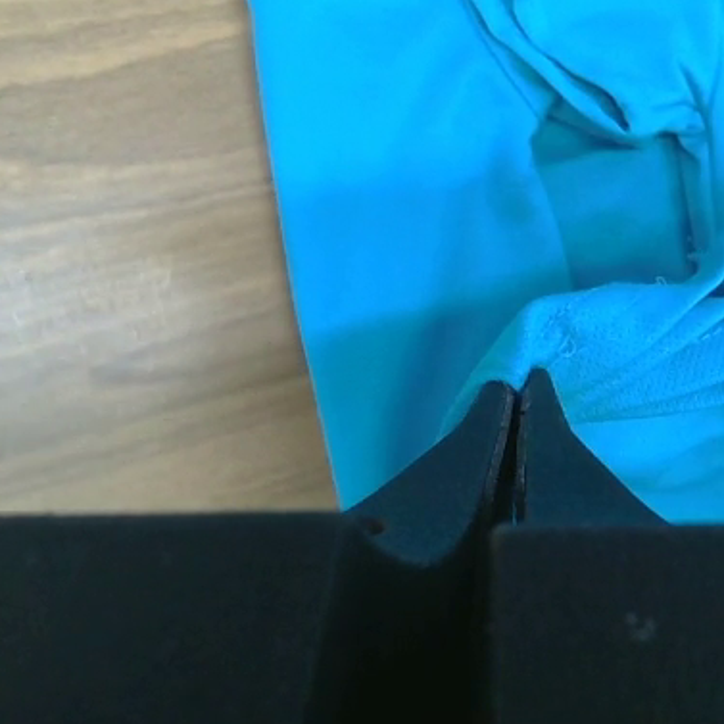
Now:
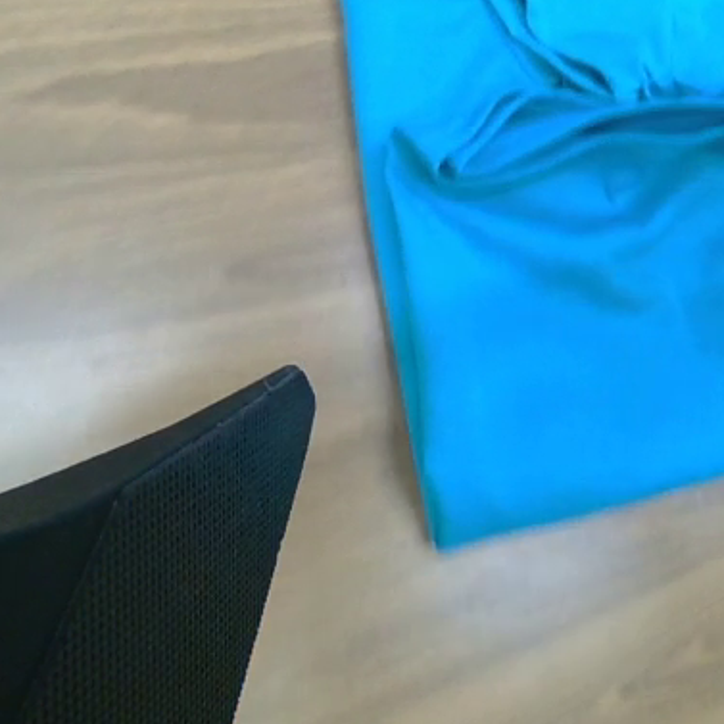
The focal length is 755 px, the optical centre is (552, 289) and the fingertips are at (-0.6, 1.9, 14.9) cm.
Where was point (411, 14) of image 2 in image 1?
[345, 2]
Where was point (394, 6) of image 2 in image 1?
out of view
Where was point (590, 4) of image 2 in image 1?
out of view
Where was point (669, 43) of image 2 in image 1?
[716, 33]
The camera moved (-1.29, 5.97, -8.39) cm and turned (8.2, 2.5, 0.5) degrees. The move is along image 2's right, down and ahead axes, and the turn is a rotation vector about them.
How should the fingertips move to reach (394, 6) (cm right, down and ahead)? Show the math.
Match in image 1: out of view, so can't triangulate
Depth by eye ≈ 30.2 cm
Right of the camera = (x - centre x) * depth / focal length = (394 - 552) * 30.2 / 755 = -6.3 cm
Down from the camera = (y - centre y) * depth / focal length = (6 - 289) * 30.2 / 755 = -11.3 cm
Offset = (right, down, depth) - fingertips = (-6.3, -11.3, 30.2) - (-0.6, 1.9, 14.9) = (-5.7, -13.2, 15.3) cm
Between the fingers? no
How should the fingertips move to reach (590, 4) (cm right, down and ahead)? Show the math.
Match in image 1: out of view, so can't triangulate
Depth by eye ≈ 34.0 cm
Right of the camera = (x - centre x) * depth / focal length = (590 - 552) * 34.0 / 755 = 1.7 cm
Down from the camera = (y - centre y) * depth / focal length = (4 - 289) * 34.0 / 755 = -12.8 cm
Offset = (right, down, depth) - fingertips = (1.7, -12.8, 34.0) - (-0.6, 1.9, 14.9) = (2.3, -14.7, 19.1) cm
Between the fingers? no
